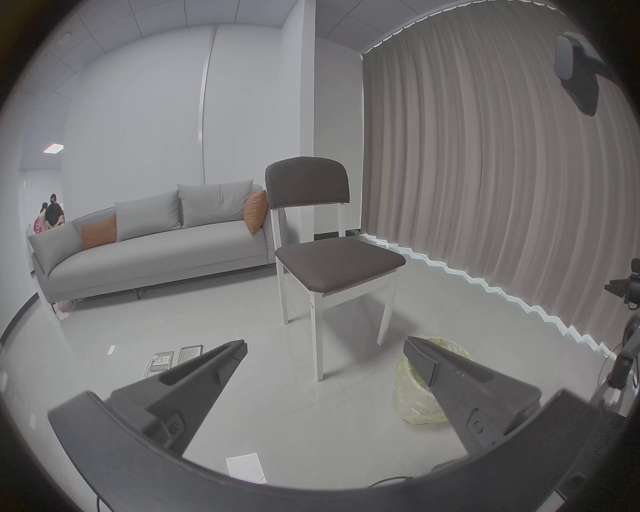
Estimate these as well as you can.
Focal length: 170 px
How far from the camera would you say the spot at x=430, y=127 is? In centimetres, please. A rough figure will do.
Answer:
It's roughly 130 cm from the lens.
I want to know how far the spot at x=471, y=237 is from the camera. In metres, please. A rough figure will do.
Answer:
Somewhere near 1.24 m.
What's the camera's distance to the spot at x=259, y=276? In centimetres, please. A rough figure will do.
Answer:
Roughly 138 cm.
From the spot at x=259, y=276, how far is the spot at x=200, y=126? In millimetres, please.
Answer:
~1667 mm
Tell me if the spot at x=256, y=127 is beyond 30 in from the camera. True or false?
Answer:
True.
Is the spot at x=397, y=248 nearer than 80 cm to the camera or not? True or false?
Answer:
False.
